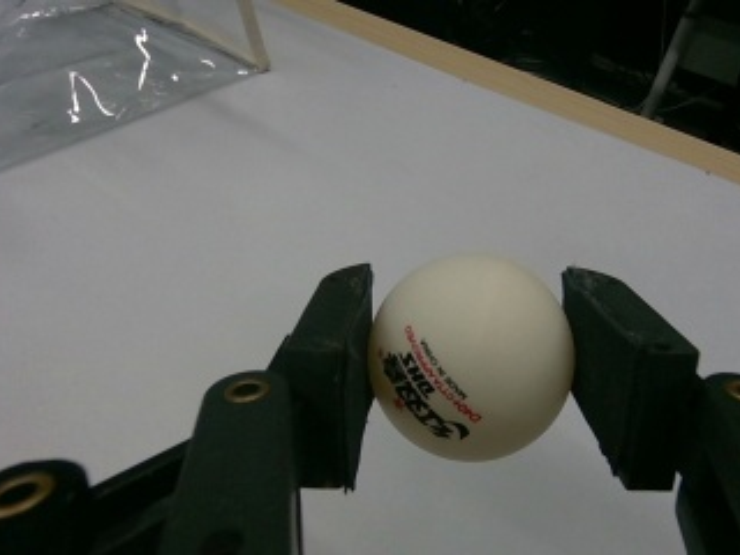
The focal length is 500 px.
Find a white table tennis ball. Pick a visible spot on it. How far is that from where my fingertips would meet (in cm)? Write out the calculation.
Where the fingertips would meet: pixel (466, 306), depth: about 11.2 cm
White table tennis ball: pixel (470, 336), depth: about 8.1 cm
Ahead = object depth - fingertip depth = 8.1 - 11.2 = -3.1 cm
Right of the fingertips: about -0.2 cm
Down from the fingertips: about 0.3 cm
Straight-line distance = sqrt(ahead^2 + right^2 + down^2) = sqrt((-3.1)^2 + (-0.2)^2 + 0.3^2) = 3.1 cm
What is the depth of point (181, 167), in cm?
30.4
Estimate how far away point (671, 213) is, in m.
0.31
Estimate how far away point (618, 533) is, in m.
0.18
